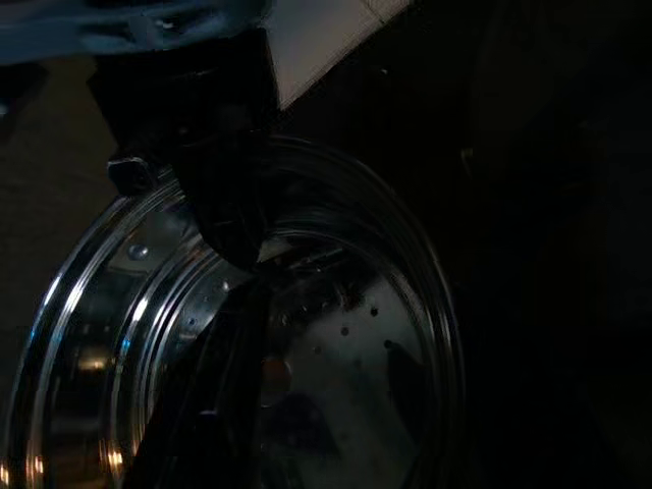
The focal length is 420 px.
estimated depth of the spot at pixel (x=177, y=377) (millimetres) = 79
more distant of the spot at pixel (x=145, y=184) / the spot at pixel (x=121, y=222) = spot at pixel (x=121, y=222)
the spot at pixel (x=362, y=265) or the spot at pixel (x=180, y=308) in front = spot at pixel (x=362, y=265)
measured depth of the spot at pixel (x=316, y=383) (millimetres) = 178
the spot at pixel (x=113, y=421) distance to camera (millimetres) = 188
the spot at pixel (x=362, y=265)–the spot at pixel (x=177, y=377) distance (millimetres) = 98
